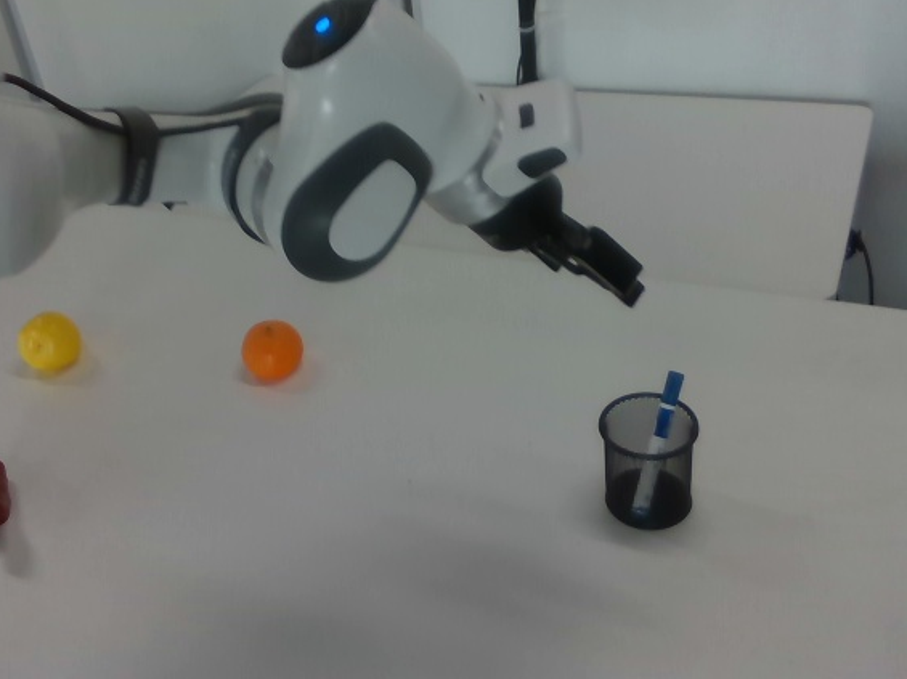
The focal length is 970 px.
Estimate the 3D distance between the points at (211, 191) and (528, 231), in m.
0.235
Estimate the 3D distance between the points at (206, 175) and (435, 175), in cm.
16.5
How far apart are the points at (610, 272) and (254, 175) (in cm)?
27.8
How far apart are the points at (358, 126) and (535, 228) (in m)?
0.180
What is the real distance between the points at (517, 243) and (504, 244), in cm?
1.0
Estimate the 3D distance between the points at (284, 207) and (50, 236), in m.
0.142
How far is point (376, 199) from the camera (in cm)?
61.9
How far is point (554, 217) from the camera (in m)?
0.731
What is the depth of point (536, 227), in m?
0.726
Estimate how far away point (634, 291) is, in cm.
78.4
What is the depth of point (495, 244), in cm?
74.6
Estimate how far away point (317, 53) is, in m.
0.598
